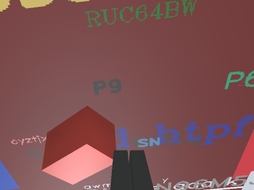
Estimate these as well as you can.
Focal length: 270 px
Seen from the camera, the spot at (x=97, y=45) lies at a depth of thirteen centimetres.
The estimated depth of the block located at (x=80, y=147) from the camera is fourteen centimetres.
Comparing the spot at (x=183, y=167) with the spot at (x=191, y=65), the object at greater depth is the spot at (x=183, y=167).
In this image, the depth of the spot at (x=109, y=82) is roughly fifteen centimetres.
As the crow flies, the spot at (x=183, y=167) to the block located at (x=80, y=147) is eleven centimetres.
